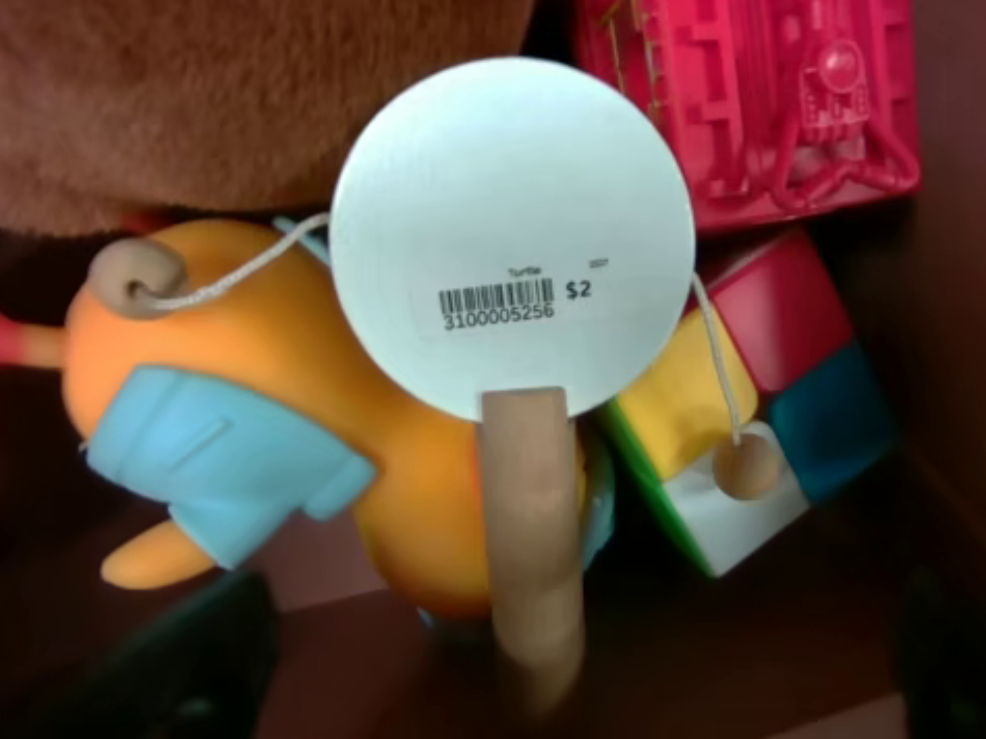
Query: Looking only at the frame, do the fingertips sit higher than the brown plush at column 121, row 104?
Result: no
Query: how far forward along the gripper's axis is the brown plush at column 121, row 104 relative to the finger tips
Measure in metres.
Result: 0.014
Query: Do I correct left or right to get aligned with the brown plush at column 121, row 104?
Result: left
